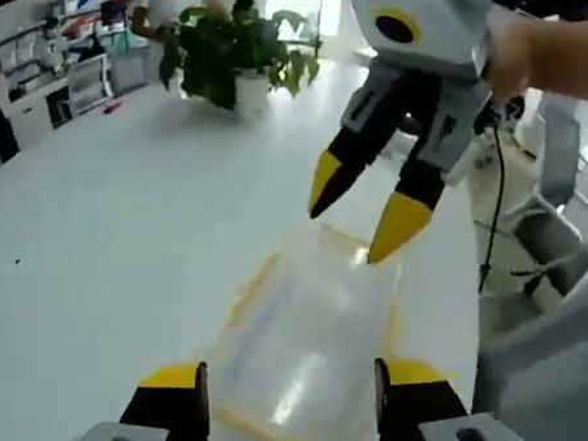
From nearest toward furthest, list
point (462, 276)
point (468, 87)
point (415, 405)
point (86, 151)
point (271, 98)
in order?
point (415, 405) < point (468, 87) < point (462, 276) < point (86, 151) < point (271, 98)

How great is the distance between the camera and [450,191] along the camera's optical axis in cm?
46.3

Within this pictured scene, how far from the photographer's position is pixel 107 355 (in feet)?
0.639

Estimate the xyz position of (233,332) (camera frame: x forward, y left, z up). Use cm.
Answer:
(23.6, 5.6, -10.3)

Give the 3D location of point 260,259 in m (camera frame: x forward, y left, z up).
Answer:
(0.306, 0.037, -0.043)

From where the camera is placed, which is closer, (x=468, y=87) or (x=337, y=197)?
(x=468, y=87)

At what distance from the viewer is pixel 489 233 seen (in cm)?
153.0

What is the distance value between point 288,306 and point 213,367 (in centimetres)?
9.4

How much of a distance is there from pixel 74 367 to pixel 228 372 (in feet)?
0.528

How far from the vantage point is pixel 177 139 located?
0.529 meters

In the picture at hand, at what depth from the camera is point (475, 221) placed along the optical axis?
161.1cm

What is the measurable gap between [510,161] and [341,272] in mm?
3684

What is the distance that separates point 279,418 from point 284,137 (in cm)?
50.3

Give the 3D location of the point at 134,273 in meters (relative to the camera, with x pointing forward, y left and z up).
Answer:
(0.272, 0.181, -0.058)

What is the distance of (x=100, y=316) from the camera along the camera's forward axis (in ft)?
0.736

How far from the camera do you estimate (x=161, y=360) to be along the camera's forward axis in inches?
8.02

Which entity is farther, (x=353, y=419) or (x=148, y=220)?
(x=148, y=220)

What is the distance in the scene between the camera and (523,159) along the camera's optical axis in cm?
288.9

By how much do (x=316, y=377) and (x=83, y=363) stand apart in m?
0.225

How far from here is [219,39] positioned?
0.467 metres

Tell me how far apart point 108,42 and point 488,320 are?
16.141 ft

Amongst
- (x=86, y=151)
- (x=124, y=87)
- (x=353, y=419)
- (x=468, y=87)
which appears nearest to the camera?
(x=468, y=87)

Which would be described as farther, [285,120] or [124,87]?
[124,87]
